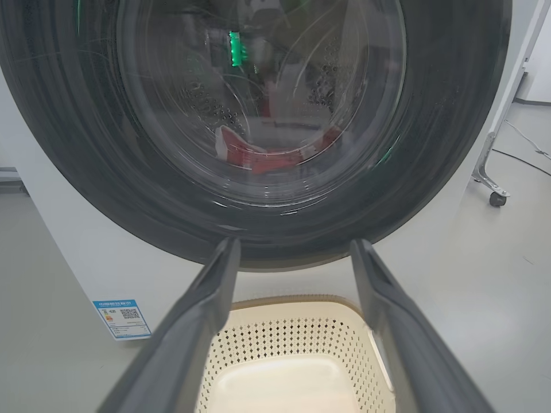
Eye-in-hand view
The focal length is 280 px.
| depth to the red clothes at (265, 161) | 39.0 cm. |
| the point at (546, 158)-the point at (130, 102) closer to camera | The point at (130, 102). |
| measured depth of the door at (450, 144) | 28.7 cm. |
| the point at (434, 19) camera depth | 23.7 cm. |
| distance camera to the point at (241, 339) | 44.7 cm. |
| dist the door at (450, 144) to the red clothes at (265, 161) | 22.6 cm. |
| which nearer the point at (528, 265) vs the point at (409, 244) | The point at (409, 244). |
